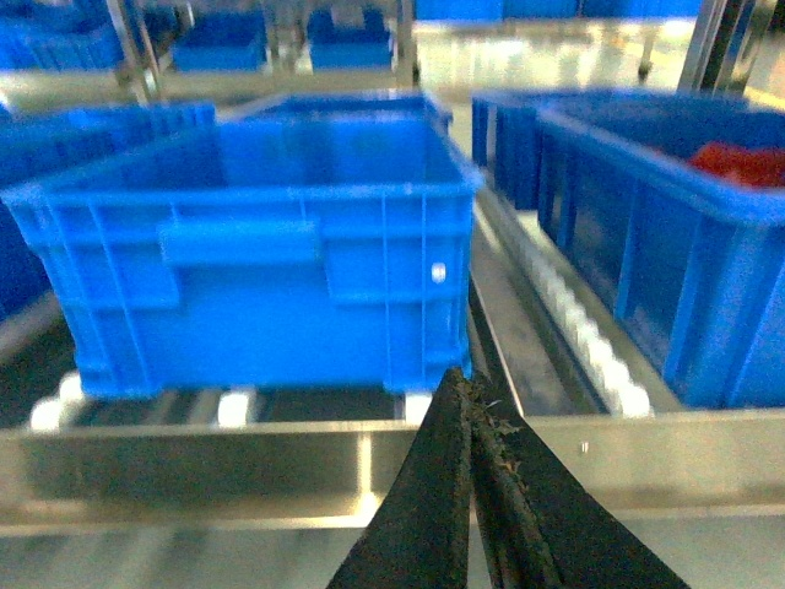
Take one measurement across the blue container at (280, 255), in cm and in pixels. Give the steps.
True size ≈ 28.5 cm
Edges: (44, 261), (467, 252)
Size in pixels = √((467 − 44)² + (261 − 252)²) = 423 px
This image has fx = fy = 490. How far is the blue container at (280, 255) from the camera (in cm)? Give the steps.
Depth = focal length × true size ÷ size in pixels = 490 × 28.5 ÷ 423 = 33.0 cm
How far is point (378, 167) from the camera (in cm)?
72.1
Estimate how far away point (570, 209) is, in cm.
61.5
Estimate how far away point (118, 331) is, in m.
0.350
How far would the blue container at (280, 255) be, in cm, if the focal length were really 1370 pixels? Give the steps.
Depth = focal length × true size ÷ size in pixels = 1370 × 28.5 ÷ 423 = 92.3 cm
